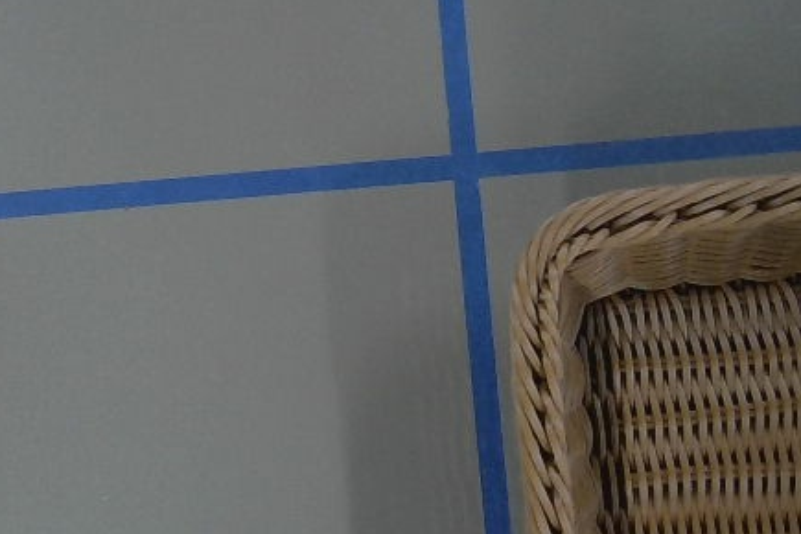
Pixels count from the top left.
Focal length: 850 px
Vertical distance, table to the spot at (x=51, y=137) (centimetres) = 0.0
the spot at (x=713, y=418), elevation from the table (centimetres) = 2.0
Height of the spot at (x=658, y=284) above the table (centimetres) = 2.1
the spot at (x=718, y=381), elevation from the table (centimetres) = 2.0
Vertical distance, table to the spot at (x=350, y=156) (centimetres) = 0.0
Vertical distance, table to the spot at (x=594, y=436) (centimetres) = 1.6
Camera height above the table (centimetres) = 33.5
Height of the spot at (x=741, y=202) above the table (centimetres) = 7.1
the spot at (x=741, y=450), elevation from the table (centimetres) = 1.9
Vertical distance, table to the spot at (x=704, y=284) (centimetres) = 1.7
